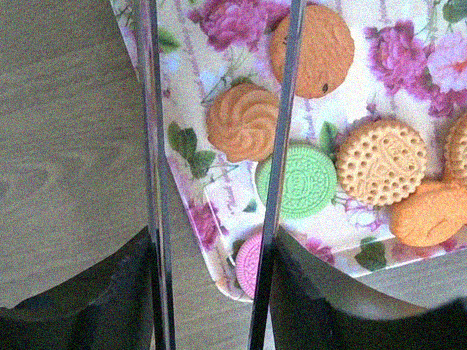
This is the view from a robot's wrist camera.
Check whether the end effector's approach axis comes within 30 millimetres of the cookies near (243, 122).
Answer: yep
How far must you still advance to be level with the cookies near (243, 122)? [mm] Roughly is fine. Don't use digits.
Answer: sixty-five millimetres
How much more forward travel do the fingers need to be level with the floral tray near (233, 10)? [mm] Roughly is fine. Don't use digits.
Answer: one hundred one millimetres
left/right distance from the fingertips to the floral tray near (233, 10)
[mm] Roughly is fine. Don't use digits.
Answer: ten millimetres right
